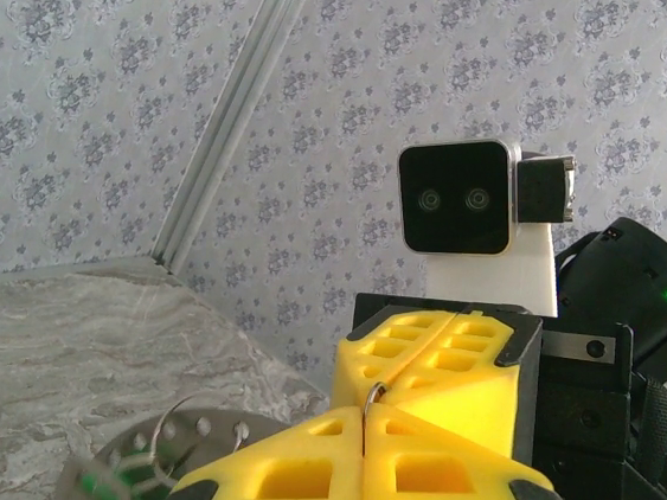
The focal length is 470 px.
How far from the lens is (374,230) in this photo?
71.3cm

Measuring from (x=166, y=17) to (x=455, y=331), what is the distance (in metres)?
0.611

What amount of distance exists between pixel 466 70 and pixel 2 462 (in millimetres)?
669

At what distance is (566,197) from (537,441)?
0.273ft

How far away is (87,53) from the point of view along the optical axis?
537mm

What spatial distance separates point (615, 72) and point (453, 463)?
665 millimetres

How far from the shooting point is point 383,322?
0.146m

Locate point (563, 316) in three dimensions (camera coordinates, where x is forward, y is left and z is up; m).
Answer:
(0.215, -0.109, -0.032)

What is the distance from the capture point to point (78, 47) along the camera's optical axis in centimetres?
52.6

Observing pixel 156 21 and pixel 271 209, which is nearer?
pixel 156 21

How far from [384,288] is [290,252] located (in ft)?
0.550

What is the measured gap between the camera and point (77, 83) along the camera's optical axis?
54.7cm

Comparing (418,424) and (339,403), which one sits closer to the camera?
(418,424)

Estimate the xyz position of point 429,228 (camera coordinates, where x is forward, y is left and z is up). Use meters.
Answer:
(0.177, -0.037, 0.008)

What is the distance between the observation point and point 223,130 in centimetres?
77.5

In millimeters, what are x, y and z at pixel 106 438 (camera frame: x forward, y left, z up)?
(433, 210, -175)

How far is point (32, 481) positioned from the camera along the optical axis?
36.7cm

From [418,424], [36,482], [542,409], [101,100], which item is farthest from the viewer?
[101,100]

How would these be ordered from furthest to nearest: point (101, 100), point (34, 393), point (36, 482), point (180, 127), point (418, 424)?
point (180, 127) → point (101, 100) → point (34, 393) → point (36, 482) → point (418, 424)

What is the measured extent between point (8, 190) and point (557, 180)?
59.6cm

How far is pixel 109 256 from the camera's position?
0.745 meters

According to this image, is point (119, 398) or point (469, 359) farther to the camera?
point (119, 398)

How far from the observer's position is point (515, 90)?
2.041ft
